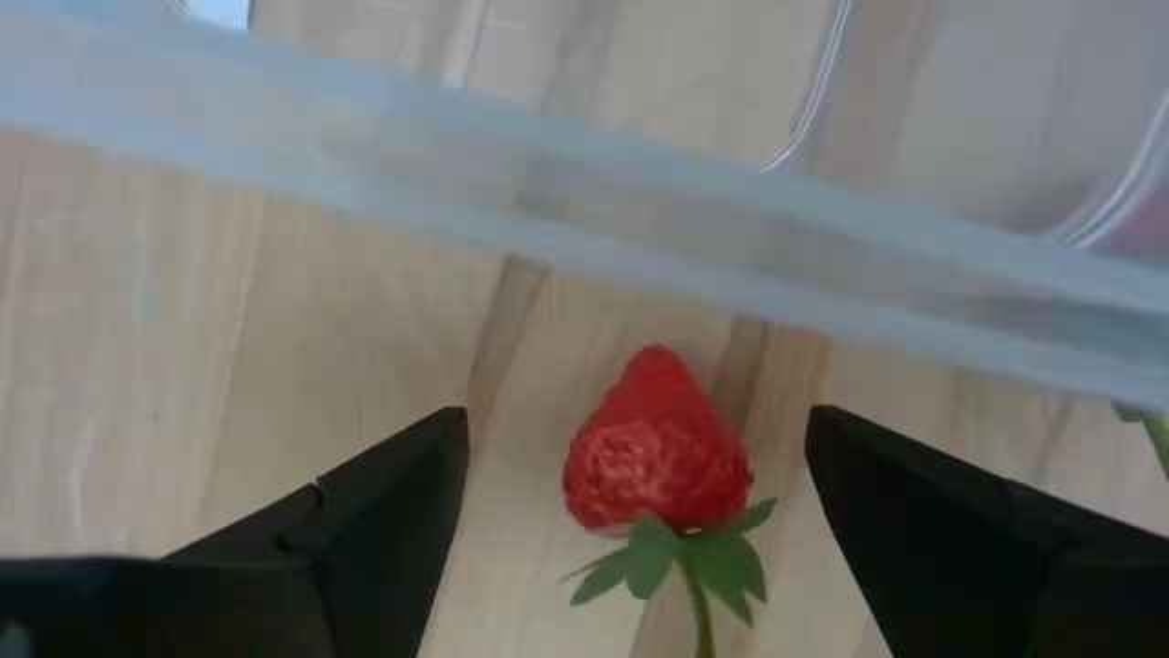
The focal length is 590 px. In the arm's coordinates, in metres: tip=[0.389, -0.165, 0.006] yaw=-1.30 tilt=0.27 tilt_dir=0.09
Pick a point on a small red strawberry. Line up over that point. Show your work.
Small red strawberry: pixel (654, 459)
Spot straight below the gripper: (643, 437)
Error right in the image ≈ 0.000 m
Error up in the image ≈ 0.000 m
Image right, in the arm's axes = (cos(yaw), sin(yaw)) = (cos(-1.30), sin(-1.30)) = (0.267, -0.964)
Image up, in the arm's axes = (-sin(yaw), cos(yaw)) = (0.964, 0.267)
Move = error right × image right + error up × image up = 0.000 × (0.267, -0.964) + 0.000 × (0.964, 0.267) = (0.000, 0.000) m
Target = tip + move = (0.389, -0.165) + (0.000, 0.000) = (0.389, -0.165) m
Distance to move = √(0.000² + 0.000²) = 0.000 m
Lined up before moving (within 0.02 m)? 0.000 < 0.02, so yes
